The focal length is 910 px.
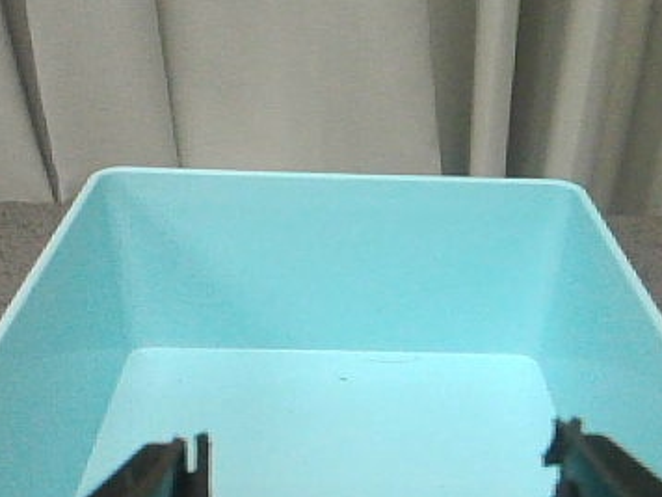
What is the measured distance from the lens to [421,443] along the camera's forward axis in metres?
0.423

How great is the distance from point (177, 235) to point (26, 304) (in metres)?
0.129

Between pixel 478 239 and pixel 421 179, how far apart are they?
0.043 meters

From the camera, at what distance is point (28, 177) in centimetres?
65.5

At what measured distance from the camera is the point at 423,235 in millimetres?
459

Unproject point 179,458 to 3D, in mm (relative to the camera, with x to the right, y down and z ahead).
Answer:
(-18, 25, 111)

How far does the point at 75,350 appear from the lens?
15.49 inches

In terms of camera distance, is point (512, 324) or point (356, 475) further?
point (512, 324)

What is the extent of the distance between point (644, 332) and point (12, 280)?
1.266 ft

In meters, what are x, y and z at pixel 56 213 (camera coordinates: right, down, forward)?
(-0.192, -0.024, 0.651)

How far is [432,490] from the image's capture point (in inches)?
15.57

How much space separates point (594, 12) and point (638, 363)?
35.2cm

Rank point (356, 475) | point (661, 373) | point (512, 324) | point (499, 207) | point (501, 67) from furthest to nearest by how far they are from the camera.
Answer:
point (501, 67)
point (512, 324)
point (499, 207)
point (356, 475)
point (661, 373)

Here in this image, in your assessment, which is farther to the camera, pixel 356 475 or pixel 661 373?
pixel 356 475

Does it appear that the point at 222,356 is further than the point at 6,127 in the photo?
No

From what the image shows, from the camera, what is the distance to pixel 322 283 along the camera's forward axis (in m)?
0.472

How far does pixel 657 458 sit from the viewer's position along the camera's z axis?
0.317m

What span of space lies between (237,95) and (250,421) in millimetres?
278

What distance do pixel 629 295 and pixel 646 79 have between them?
36.1cm

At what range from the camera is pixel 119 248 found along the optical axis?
18.11 inches

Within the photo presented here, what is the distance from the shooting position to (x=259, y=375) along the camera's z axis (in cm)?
47.2

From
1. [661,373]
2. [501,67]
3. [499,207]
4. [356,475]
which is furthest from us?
[501,67]

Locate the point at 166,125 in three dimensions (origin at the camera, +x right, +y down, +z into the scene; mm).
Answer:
(-113, -84, 639)
